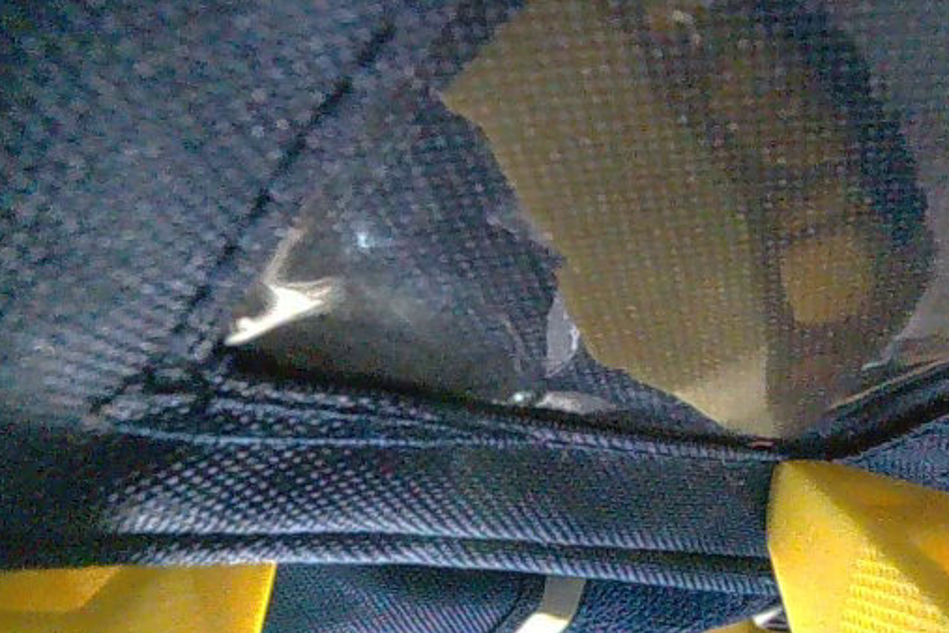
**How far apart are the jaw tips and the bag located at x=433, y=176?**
1.9in

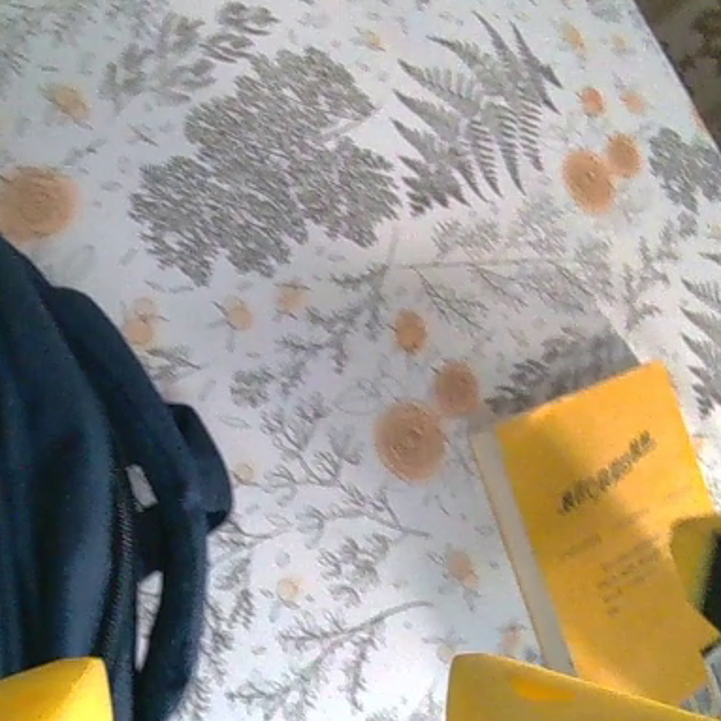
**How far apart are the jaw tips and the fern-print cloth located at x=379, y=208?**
12.7in

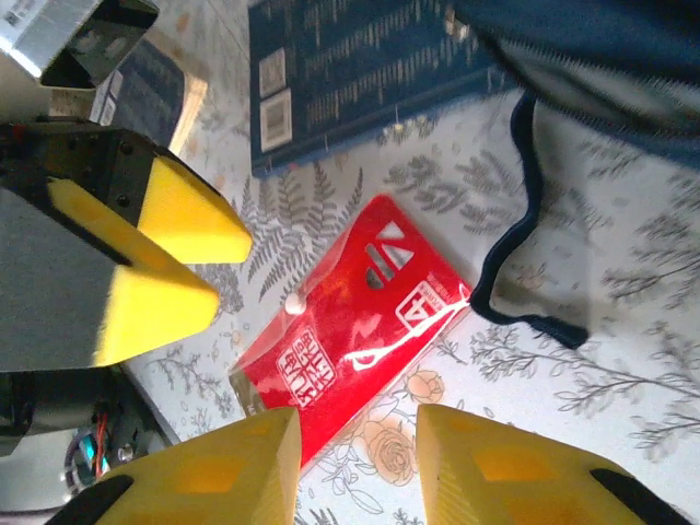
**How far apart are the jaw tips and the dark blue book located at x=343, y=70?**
8.5in

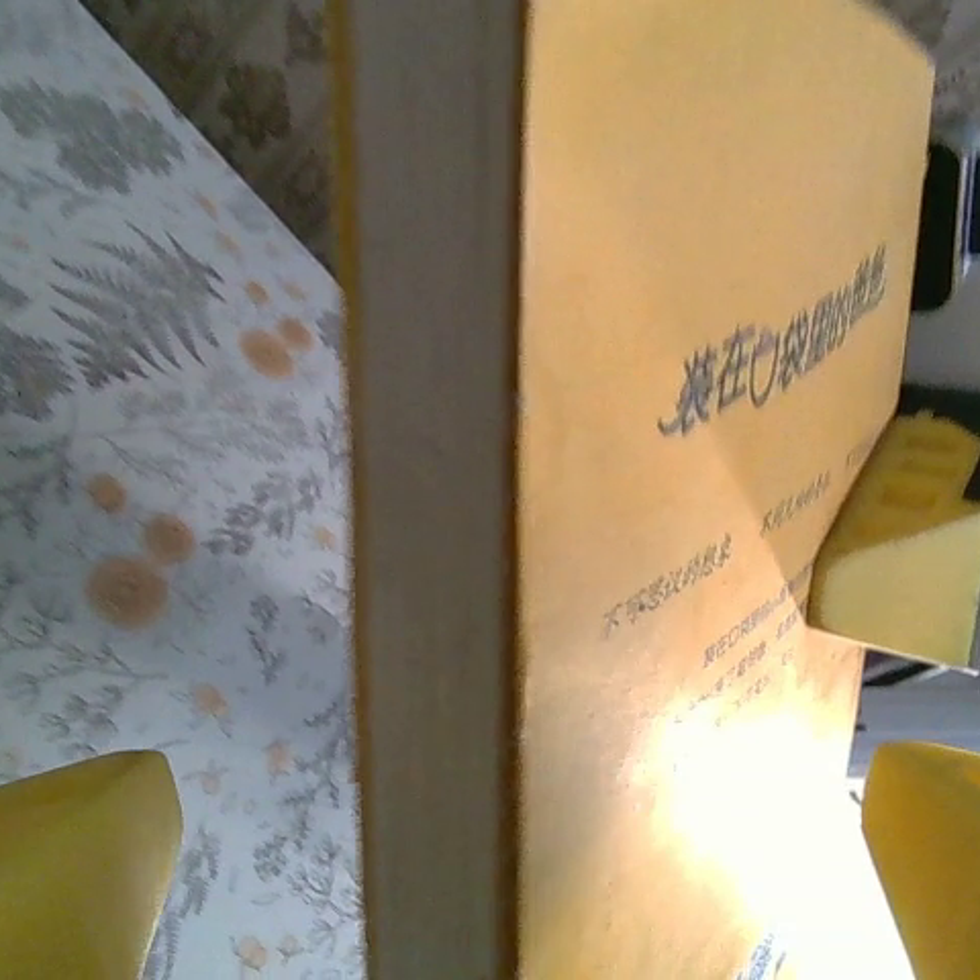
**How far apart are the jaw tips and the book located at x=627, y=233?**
2.5in

